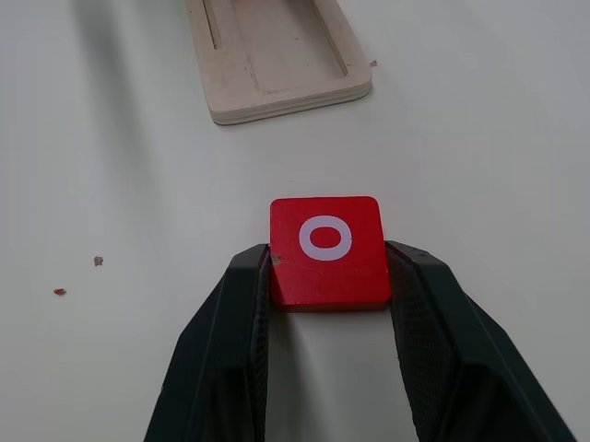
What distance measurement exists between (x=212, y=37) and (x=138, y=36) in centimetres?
3.4

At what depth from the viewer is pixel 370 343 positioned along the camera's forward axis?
0.10 m

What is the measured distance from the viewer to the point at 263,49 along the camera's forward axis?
146 millimetres

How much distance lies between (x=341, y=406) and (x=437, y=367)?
0.118ft

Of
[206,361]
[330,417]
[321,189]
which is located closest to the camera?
[206,361]

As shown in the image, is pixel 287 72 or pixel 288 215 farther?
pixel 287 72

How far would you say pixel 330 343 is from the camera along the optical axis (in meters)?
0.10

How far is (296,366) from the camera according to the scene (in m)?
0.10

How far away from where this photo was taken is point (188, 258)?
0.11 m

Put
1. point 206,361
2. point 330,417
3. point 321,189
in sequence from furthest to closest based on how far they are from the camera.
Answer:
point 321,189
point 330,417
point 206,361

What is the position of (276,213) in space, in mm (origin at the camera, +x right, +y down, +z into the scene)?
(-4, -2, 101)

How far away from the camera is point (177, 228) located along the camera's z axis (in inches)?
4.50

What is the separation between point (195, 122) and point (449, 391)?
0.382ft

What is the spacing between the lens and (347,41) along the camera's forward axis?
14.6cm

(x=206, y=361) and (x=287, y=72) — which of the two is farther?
(x=287, y=72)

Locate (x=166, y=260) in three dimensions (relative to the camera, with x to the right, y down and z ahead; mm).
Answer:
(-38, 12, 110)

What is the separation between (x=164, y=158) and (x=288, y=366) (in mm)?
80

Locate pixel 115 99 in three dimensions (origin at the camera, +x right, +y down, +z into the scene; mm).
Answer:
(-68, -47, 140)

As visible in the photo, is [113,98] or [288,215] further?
[113,98]

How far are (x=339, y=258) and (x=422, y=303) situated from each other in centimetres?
2.8

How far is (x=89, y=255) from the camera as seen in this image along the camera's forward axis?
0.359 feet

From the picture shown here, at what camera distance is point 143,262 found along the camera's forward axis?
0.11 metres

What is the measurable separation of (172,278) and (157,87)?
80 millimetres
